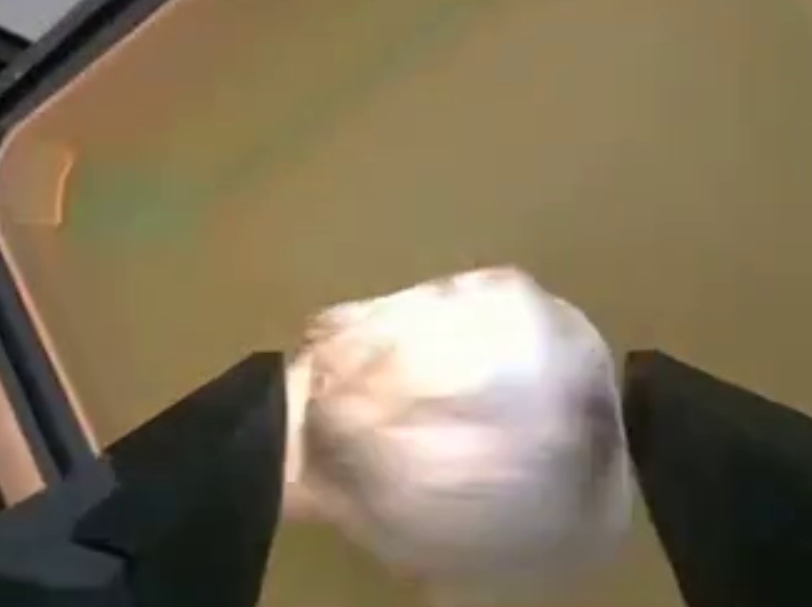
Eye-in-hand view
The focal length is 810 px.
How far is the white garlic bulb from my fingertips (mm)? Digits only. 10
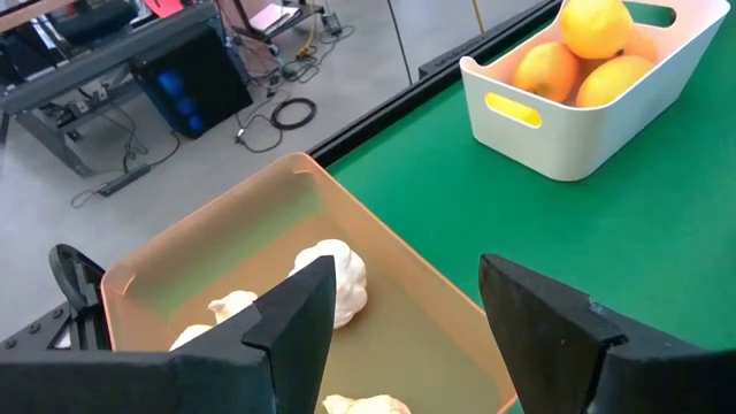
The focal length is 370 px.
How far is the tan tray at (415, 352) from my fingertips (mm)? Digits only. 167
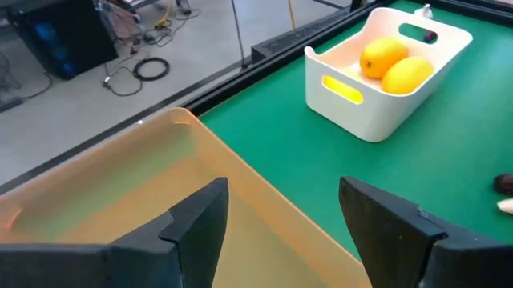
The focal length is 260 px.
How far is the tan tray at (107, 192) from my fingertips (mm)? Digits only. 237
